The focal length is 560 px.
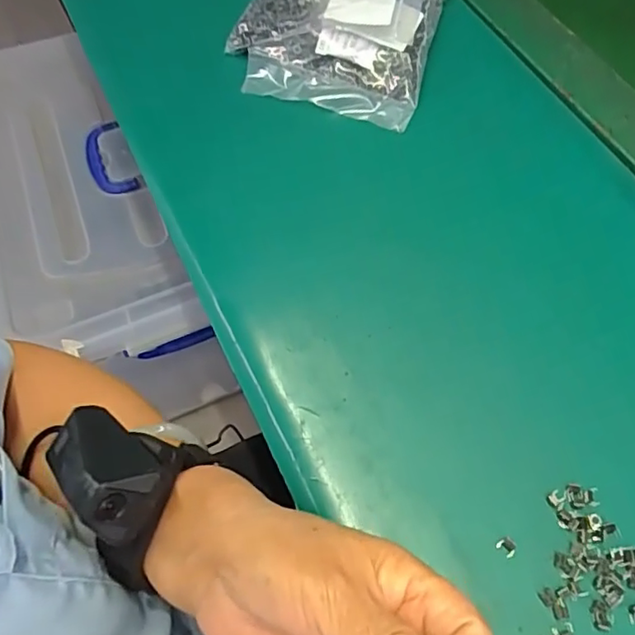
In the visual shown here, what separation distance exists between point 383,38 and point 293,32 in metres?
0.07

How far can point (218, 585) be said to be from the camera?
235mm

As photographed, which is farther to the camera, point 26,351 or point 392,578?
point 26,351

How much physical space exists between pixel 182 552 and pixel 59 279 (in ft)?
2.11

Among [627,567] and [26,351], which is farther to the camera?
[26,351]

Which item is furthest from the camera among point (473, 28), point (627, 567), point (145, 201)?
point (145, 201)

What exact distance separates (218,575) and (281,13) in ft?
1.30

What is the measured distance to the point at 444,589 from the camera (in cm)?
21.6

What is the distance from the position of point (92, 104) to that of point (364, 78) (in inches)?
26.45

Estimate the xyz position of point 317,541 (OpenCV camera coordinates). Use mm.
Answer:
(2, 89, 226)

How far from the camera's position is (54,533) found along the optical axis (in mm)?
256

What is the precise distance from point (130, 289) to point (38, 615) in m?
0.62

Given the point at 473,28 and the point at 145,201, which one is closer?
the point at 473,28

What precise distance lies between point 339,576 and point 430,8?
0.43 meters

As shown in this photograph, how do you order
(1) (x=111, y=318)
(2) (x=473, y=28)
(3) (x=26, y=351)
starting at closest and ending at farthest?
(3) (x=26, y=351), (2) (x=473, y=28), (1) (x=111, y=318)

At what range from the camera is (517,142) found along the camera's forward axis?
1.383 ft

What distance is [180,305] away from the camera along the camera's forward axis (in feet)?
2.51

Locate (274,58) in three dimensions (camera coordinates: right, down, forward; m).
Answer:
(-0.030, -0.196, 0.429)

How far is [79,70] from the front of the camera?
0.94 metres

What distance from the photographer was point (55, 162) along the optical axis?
949mm

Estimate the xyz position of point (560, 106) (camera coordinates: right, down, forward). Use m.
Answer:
(0.185, -0.160, 0.400)

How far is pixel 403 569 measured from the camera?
0.734 ft

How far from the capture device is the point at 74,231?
3.064ft
